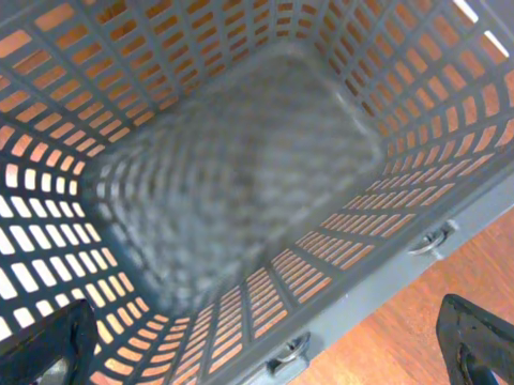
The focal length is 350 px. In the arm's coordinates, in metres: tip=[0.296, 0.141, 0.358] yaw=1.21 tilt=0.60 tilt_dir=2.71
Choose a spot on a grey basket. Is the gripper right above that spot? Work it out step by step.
Grey basket: at (334, 128)
Spot straight below the gripper: (254, 259)
Error right in the picture ≈ 0.103 m
Error up in the picture ≈ 0.172 m
Picture right, in the arm's axes = (cos(yaw), sin(yaw)) = (cos(1.21), sin(1.21)) = (0.353, 0.936)
Picture up, in the arm's axes = (-sin(yaw), cos(yaw)) = (-0.936, 0.353)
Move = error right × picture right + error up × picture up = 0.103 × (0.353, 0.936) + 0.172 × (-0.936, 0.353) = (-0.125, 0.157) m
New position = tip + move = (0.296, 0.141) + (-0.125, 0.157) = (0.171, 0.298) m
Distance to move = √((-0.125)² + 0.157²) = 0.201 m
Lined up (within 0.02 m)? 0.201 ≥ 0.02, so no
